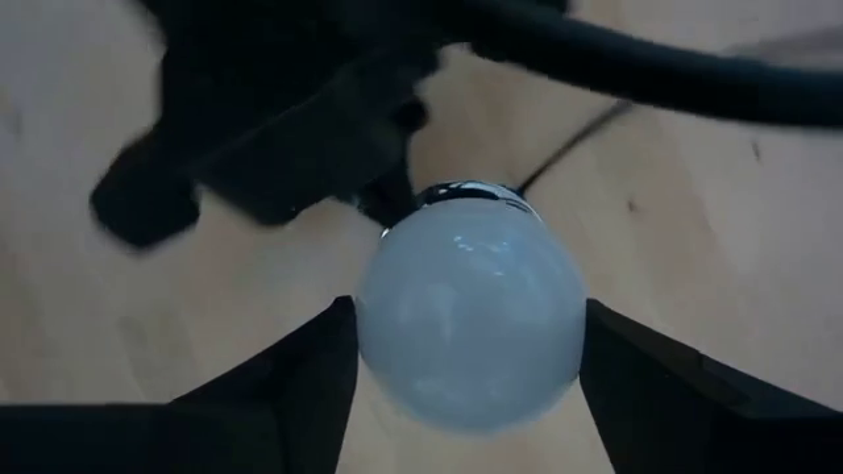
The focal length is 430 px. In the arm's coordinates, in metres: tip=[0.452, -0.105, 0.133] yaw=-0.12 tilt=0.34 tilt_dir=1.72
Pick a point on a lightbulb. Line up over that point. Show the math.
Lightbulb: pixel (470, 312)
Where the gripper would land: (465, 311)
Error right in the image ≈ 0.002 m
Error up in the image ≈ 0.002 m
Image right, in the arm's axes = (cos(yaw), sin(yaw)) = (cos(-0.12), sin(-0.12)) = (0.993, -0.120)
Image up, in the arm's axes = (-sin(yaw), cos(yaw)) = (0.120, 0.993)
Move = error right × image right + error up × image up = 0.002 × (0.993, -0.120) + 0.002 × (0.120, 0.993) = (0.002, 0.002) m
Goal = tip + move = (0.452, -0.105) + (0.002, 0.002) = (0.454, -0.103) m
Distance to move = √(0.002² + 0.002²) = 0.003 m
Lined up to begin with (within 0.02 m)? 0.003 < 0.02, so yes
